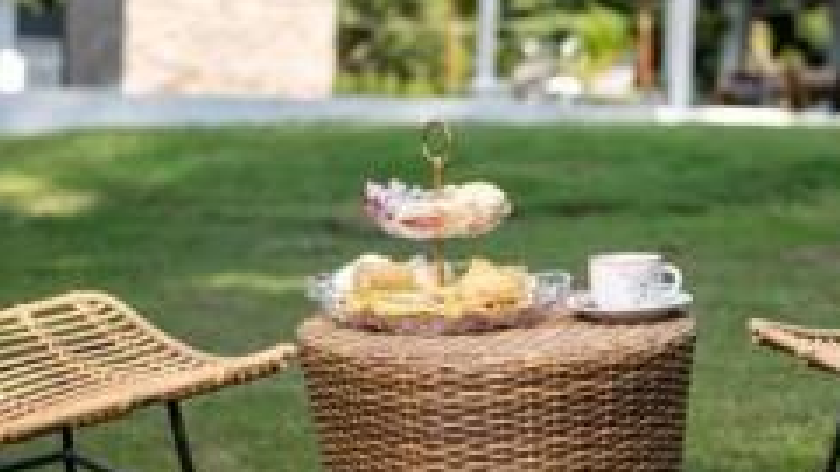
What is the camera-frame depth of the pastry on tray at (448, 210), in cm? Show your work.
Edges: (364, 209), (512, 212)
True size across the view ≈ 26.6 cm
Apparent size = √((512 − 364)² + (212 − 209)²) = 148 px
Focal length ≈ 1380 px
Depth = focal length × true size / apparent size = 1380 × 26.6 / 148 = 248.0 cm
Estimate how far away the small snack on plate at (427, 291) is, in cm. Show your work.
Edges: (326, 287), (535, 287)
True size across the view ≈ 37.0 cm
Apparent size = 535 − 326 = 209 px
Depth = focal length × true size / apparent size = 1380 × 37.0 / 209 = 244.3 cm
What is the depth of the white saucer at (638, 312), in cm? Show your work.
Edges: (568, 306), (691, 305)
True size across the view ≈ 21.6 cm
Apparent size = √((691 − 568)² + (306 − 305)²) = 123 px
Depth = focal length × true size / apparent size = 1380 × 21.6 / 123 = 242.3 cm
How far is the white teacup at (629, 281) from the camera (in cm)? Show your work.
Edges: (588, 282), (682, 279)
True size across the view ≈ 16.7 cm
Apparent size = √((682 − 588)² + (282 − 279)²) = 94 px
Depth = focal length × true size / apparent size = 1380 × 16.7 / 94 = 245.2 cm
